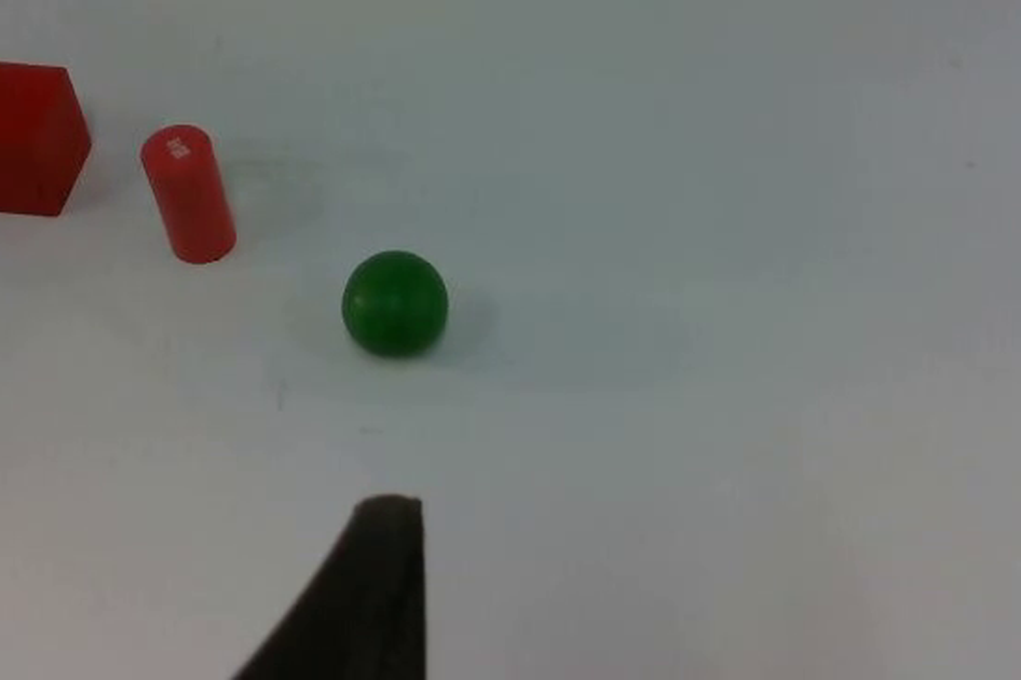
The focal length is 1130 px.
<question>What's the depth to the green ball in centimeters?</question>
<answer>Estimated at 45 centimeters.</answer>
<question>Could a parallel gripper set to 7.8 centimeters close around the green ball? Yes or no?</question>
<answer>Yes</answer>
<question>Range to the red cube in centimeters?</question>
<answer>Looks like 49 centimeters.</answer>
<question>How much is the distance from the red cylinder at (190, 194) to the green ball at (395, 302) in centimeters?</question>
<answer>Straight line: 10 centimeters.</answer>
<question>Can I get the width of the red cylinder in centimeters?</question>
<answer>Somewhere near 3 centimeters.</answer>
<question>Give the depth of the red cylinder relative to the camera. Answer in centimeters.</question>
<answer>Roughly 47 centimeters from the viewpoint.</answer>
